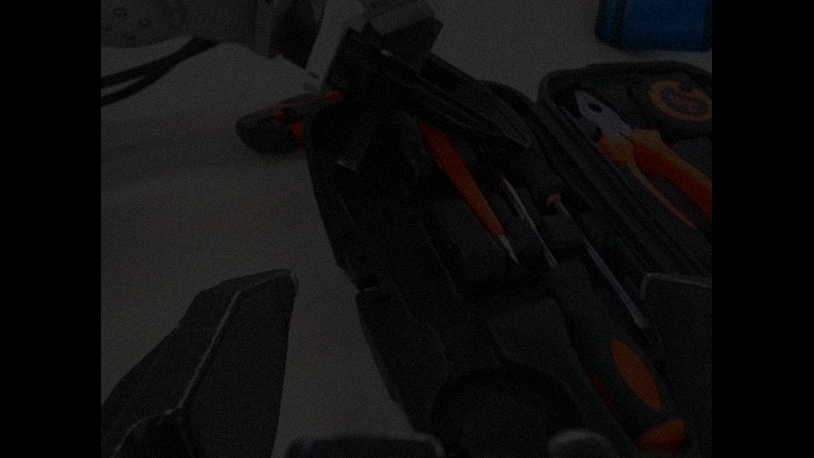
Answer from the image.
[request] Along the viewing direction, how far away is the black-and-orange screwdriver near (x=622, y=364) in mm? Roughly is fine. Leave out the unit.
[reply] 165
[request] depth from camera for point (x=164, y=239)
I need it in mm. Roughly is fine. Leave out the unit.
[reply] 269
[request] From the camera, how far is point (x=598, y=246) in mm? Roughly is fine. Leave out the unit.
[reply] 210
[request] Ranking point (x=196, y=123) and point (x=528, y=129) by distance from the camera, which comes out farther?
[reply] point (x=196, y=123)
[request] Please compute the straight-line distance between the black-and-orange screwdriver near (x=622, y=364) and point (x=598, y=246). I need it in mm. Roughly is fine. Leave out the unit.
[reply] 57
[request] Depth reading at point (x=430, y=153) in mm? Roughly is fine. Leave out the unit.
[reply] 243
